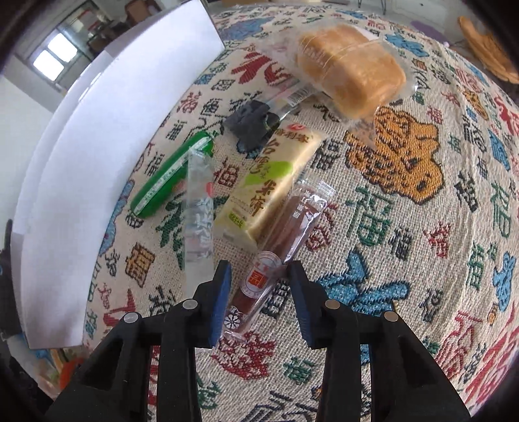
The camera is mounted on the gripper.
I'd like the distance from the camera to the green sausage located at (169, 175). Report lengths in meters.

0.152

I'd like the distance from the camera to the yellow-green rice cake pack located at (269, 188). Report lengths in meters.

0.126

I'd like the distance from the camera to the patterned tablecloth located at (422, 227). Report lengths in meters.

0.108

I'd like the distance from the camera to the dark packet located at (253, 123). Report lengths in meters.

0.152

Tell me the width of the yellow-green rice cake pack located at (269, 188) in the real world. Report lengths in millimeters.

31

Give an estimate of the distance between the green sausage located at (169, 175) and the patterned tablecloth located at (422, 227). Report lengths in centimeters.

20.1

